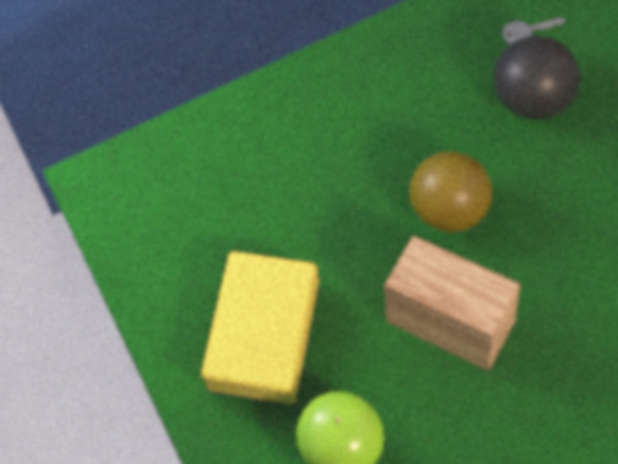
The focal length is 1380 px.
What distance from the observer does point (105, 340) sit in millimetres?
1825

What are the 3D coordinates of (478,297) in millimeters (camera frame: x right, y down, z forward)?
(127, 49, 1077)

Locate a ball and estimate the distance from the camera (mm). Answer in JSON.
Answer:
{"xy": [537, 78], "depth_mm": 1168}

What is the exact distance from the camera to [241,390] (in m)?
1.106

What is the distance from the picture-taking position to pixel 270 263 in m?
1.137

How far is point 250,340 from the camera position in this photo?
1107mm

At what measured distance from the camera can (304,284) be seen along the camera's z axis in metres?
1.127

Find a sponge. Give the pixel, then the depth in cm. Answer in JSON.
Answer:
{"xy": [261, 329], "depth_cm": 111.1}

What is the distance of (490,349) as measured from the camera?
108.6cm

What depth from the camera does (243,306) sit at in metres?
1.121

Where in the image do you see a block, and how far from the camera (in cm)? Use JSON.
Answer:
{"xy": [451, 302], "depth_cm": 107.6}

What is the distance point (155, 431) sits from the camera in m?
1.763
